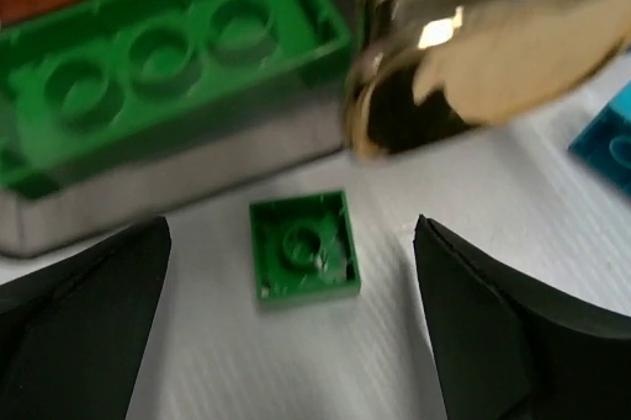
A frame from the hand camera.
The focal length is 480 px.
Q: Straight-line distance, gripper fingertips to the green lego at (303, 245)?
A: 0.015 m.
